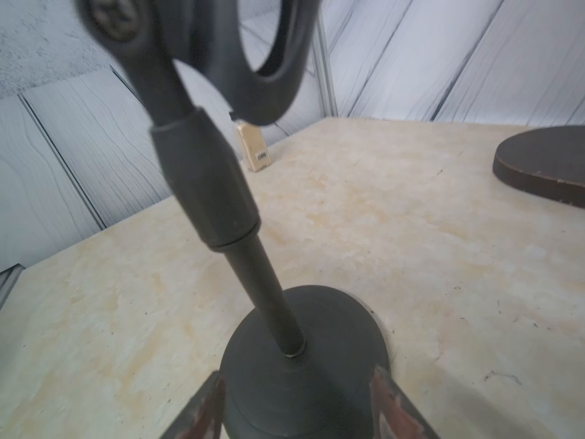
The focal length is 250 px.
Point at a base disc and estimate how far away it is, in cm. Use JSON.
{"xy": [302, 397], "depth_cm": 13.7}
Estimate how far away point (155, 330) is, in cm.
22.9
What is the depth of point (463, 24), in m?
0.376
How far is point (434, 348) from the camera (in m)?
0.153
